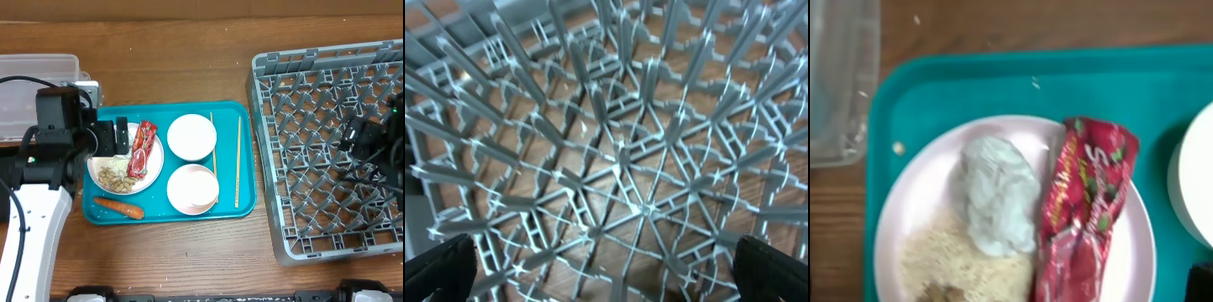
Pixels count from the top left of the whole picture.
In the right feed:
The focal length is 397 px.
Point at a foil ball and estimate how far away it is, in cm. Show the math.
Location: (1000, 195)
Edge pixels: (1001, 138), (1001, 256)
Size in pixels = 256 - 138 = 118 px
Real size ≈ 7.9 cm
Distance = focal length · real size / size in pixels = 397 · 7.9 / 118 = 26.6 cm
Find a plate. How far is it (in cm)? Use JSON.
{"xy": [910, 198], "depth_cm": 27.9}
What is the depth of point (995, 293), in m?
0.26
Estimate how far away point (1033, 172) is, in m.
0.27
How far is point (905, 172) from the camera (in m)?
0.27
